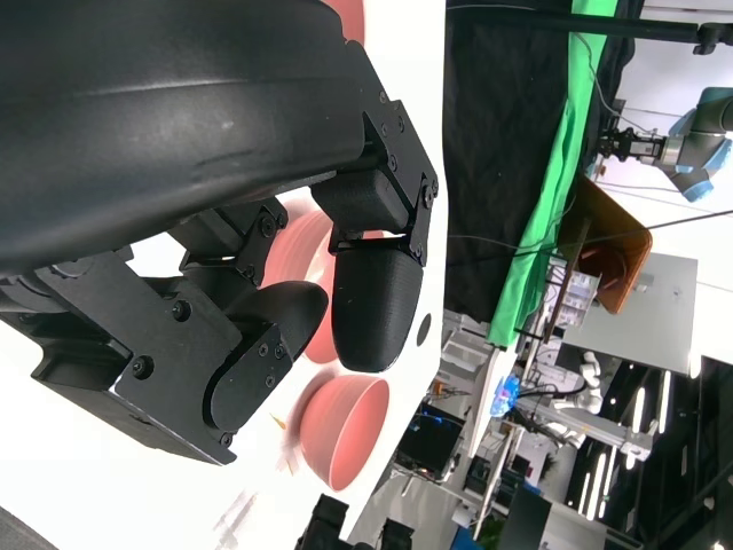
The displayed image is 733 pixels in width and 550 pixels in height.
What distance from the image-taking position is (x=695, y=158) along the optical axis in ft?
3.59

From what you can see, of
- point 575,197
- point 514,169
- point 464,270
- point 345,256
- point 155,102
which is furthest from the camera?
point 575,197

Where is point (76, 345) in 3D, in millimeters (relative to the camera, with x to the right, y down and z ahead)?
(-52, 12, 80)

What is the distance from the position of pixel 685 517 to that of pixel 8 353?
218.19 inches

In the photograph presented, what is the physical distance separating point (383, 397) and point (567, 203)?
2.950ft

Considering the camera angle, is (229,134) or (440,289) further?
(440,289)

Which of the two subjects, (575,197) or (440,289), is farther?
(575,197)

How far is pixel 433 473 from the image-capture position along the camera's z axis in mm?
2518

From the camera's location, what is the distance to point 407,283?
138 millimetres

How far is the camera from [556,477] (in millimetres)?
4935

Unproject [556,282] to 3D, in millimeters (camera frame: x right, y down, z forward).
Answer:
(491, 19, 1214)

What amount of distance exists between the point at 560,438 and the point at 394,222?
303.1 cm

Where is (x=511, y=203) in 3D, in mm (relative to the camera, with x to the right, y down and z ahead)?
(283, -147, 928)

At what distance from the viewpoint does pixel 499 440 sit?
389.7 centimetres

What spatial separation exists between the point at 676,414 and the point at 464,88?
5.27 m

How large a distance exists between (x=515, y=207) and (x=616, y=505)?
511.9 cm

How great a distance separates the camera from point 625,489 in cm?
473.5

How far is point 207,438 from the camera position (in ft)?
0.31

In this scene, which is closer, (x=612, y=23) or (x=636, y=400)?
(x=612, y=23)

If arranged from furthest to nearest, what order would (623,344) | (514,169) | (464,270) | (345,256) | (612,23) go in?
(623,344) > (464,270) > (514,169) > (612,23) > (345,256)

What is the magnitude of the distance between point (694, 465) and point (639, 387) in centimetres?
88.8

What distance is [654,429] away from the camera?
4623 millimetres

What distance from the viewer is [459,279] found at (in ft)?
3.66
